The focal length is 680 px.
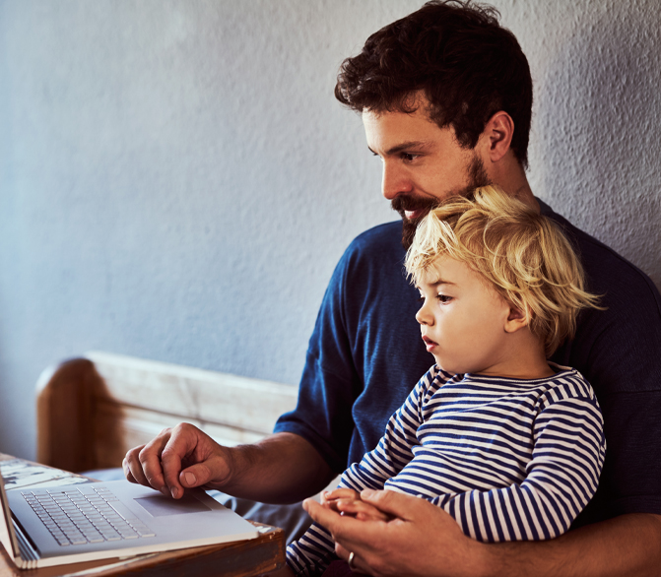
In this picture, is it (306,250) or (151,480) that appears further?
(306,250)

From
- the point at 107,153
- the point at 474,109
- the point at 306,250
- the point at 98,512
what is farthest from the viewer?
the point at 107,153

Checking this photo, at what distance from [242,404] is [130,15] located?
122 cm

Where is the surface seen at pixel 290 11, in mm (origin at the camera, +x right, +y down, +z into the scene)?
(-102, -699, 1714)

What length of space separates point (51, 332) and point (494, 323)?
75.1 inches

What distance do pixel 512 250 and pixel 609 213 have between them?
1.50 ft

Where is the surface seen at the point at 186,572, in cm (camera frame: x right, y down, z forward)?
(-16, 32, 76)

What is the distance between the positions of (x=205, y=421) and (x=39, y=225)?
1043mm

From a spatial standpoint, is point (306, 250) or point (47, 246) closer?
point (306, 250)

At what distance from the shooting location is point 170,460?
39.4 inches

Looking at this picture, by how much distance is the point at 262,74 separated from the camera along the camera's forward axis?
1785 mm

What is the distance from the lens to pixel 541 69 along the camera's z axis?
137cm

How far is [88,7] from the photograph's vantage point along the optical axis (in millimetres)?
2166

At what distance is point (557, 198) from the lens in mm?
1385

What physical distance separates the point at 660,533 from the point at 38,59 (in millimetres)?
2307

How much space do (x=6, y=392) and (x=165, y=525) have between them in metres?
2.03

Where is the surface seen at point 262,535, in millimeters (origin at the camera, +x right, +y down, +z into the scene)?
(-82, 297, 817)

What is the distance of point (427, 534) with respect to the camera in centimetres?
80

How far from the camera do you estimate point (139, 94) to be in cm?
206

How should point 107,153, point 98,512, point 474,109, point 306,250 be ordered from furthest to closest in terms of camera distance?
point 107,153, point 306,250, point 474,109, point 98,512

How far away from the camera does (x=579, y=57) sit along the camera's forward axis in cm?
131

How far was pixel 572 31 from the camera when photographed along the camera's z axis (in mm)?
1318

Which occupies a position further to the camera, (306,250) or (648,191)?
(306,250)
